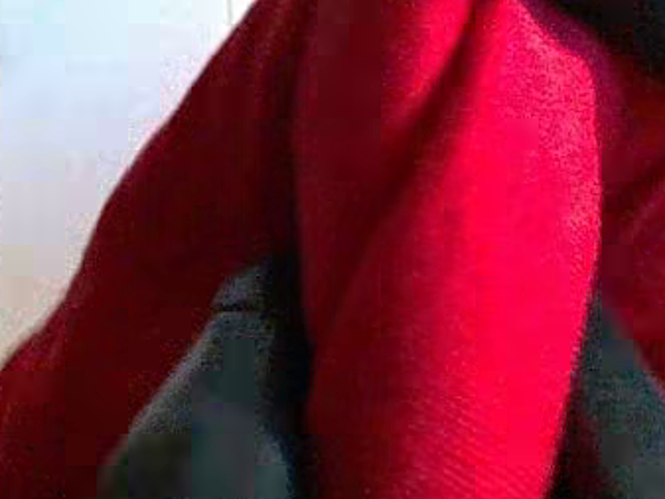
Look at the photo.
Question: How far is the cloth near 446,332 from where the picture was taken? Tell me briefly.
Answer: Depth: 2.2 in.

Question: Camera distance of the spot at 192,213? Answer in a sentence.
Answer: The depth is 4.2 in.

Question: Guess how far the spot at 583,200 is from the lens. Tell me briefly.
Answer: About 2.5 in.

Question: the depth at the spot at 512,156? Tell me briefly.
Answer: 2.4 in or so.

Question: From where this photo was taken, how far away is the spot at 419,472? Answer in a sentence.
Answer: The depth is 2.2 in.

